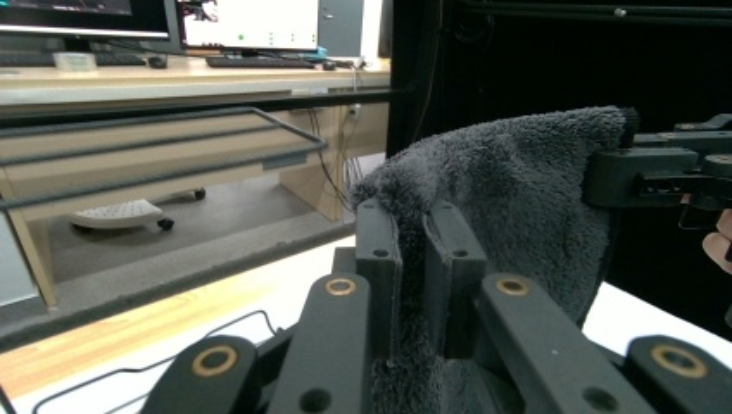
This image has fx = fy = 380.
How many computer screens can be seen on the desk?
Two
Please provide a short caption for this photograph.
Gripper holding a grey cloth in an office
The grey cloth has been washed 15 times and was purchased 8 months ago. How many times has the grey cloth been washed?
The grey cloth has been washed 15 times.
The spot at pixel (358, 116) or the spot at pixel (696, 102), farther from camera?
the spot at pixel (358, 116)
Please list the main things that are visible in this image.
Robotic grippers, cloth, desk, monitors, keyboards, metal rack, cables
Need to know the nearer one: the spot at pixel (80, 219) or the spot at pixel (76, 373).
the spot at pixel (76, 373)
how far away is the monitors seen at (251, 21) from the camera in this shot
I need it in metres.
1.58 m
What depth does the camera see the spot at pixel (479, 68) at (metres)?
1.48 m
